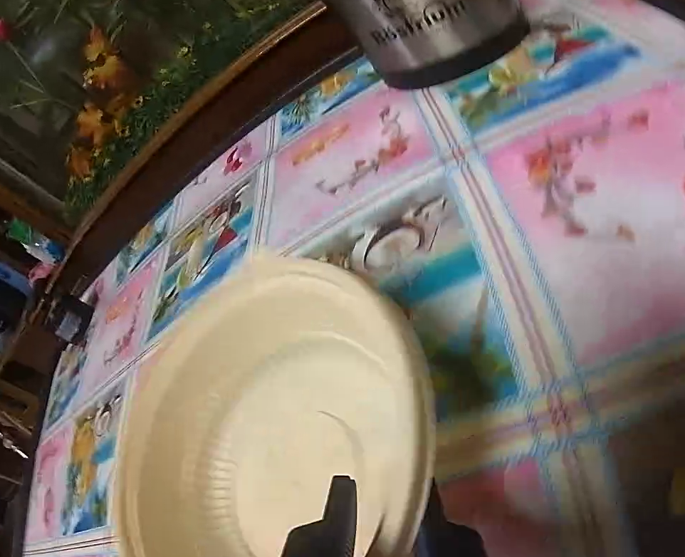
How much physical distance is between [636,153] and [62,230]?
158.2cm

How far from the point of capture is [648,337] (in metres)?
0.116

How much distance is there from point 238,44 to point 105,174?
0.557 metres

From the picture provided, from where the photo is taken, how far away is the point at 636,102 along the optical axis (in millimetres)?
174

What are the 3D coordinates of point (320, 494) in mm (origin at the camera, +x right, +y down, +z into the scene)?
(-9, 77, 144)

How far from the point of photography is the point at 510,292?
0.159 m

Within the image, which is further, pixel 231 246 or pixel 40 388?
pixel 40 388

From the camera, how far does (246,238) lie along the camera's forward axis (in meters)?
0.319

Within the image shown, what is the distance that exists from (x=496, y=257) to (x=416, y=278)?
0.038 metres

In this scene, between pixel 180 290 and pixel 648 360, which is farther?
pixel 180 290

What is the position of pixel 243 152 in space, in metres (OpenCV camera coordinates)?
(-0.103, -0.135, 0.440)

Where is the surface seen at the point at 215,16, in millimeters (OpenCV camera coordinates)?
(-340, -712, 982)

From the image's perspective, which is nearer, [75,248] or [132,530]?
[132,530]

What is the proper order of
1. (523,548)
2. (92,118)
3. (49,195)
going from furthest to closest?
(49,195)
(92,118)
(523,548)

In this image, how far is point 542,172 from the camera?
18.4 centimetres

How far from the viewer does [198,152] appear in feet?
3.799

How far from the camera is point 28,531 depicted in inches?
14.46

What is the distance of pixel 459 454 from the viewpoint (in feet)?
0.440

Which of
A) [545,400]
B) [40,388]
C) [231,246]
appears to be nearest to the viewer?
[545,400]

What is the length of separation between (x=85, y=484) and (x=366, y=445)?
304 millimetres

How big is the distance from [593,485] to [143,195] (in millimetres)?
1360

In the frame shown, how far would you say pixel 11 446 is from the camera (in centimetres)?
165.1

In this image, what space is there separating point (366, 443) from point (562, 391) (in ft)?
0.227
